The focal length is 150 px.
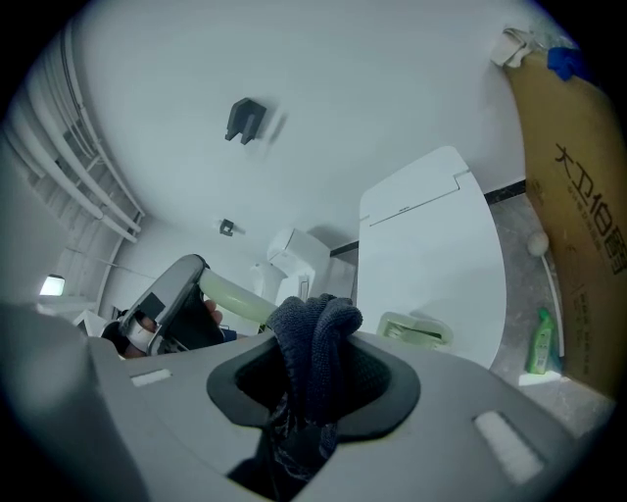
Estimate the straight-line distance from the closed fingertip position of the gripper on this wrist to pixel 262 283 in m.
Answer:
1.811

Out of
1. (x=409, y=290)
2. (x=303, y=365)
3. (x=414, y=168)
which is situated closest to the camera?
(x=303, y=365)

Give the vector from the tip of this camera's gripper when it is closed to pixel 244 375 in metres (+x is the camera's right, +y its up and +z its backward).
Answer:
(-0.025, -0.002, 0.053)

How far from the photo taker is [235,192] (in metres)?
0.945

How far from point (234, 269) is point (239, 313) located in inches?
95.92

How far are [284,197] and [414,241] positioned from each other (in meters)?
0.796

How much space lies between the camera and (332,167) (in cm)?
63.6

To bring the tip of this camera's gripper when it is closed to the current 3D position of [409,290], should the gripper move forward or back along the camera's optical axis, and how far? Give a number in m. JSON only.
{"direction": "forward", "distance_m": 0.214}

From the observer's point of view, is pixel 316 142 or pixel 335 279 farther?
pixel 335 279

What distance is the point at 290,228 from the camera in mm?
929

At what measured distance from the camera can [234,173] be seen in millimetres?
774

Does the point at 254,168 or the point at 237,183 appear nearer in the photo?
the point at 254,168

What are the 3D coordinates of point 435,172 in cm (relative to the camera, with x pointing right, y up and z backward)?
(36.2, 24.9, -33.1)

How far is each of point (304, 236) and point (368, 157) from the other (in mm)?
576

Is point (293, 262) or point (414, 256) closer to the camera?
point (414, 256)

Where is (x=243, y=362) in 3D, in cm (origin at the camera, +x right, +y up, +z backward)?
(-3.3, -5.0, -5.6)

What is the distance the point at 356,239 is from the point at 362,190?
0.509 metres

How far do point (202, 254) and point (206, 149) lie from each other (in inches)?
77.62

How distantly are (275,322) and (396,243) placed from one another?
41.6 cm

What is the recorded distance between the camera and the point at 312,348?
7.5 centimetres

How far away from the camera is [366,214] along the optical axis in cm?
54.5

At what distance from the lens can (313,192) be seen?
820 mm

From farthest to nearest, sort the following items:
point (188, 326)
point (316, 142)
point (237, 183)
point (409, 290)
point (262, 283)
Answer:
point (262, 283), point (237, 183), point (316, 142), point (409, 290), point (188, 326)

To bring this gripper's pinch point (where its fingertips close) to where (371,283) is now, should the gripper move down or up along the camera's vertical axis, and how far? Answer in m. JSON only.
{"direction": "down", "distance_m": 0.033}

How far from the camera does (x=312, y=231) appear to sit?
1.227 meters

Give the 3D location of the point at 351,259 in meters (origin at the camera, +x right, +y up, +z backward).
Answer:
(0.335, -0.035, -1.297)

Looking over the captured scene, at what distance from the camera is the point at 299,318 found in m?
0.085
